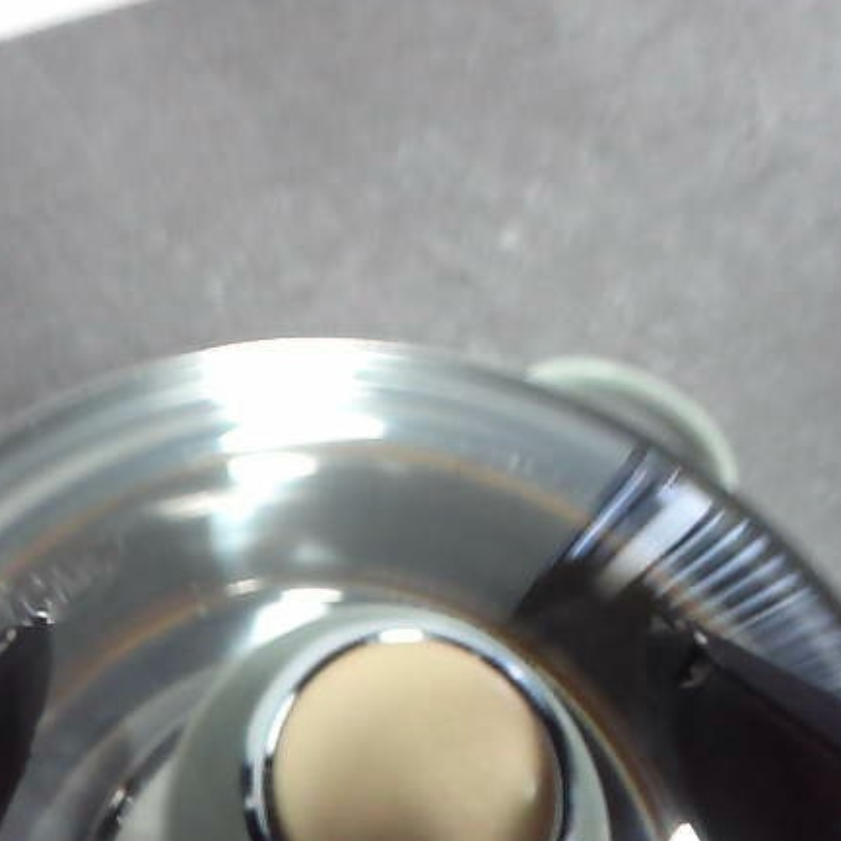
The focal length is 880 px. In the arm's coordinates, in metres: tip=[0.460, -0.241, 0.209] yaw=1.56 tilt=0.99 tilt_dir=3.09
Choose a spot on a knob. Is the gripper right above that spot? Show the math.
Knob: pixel (412, 773)
Where the gripper would land: (350, 641)
Error right in the image ≈ 0.008 m
Error up in the image ≈ -0.020 m
Image right, in the arm's axes = (cos(yaw), sin(yaw)) = (cos(1.56), sin(1.56)) = (0.011, 1.000)
Image up, in the arm's axes = (-sin(yaw), cos(yaw)) = (-1.000, 0.011)
Move = error right × image right + error up × image up = 0.008 × (0.011, 1.000) + (-0.020) × (-1.000, 0.011) = (0.020, 0.008) m
Goal = tip + move = (0.460, -0.241) + (0.020, 0.008) = (0.480, -0.233) m
Distance to move = √(0.020² + 0.008²) = 0.022 m
Lined up (within 0.02 m)? 0.022 ≥ 0.02, so no
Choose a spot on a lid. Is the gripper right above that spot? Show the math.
Lid: pixel (298, 443)
Where the gripper would land: (350, 641)
Error right in the image ≈ -0.010 m
Error up in the image ≈ 0.079 m
Image right, in the arm's axes = (cos(yaw), sin(yaw)) = (cos(1.56), sin(1.56)) = (0.011, 1.000)
Image up, in the arm's axes = (-sin(yaw), cos(yaw)) = (-1.000, 0.011)
Move = error right × image right + error up × image up = -0.010 × (0.011, 1.000) + 0.079 × (-1.000, 0.011) = (-0.079, -0.009) m
Goal = tip + move = (0.460, -0.241) + (-0.079, -0.009) = (0.381, -0.250) m
Distance to move = √((-0.079)² + (-0.009)²) = 0.080 m
Lined up (within 0.02 m)? 0.080 ≥ 0.02, so no
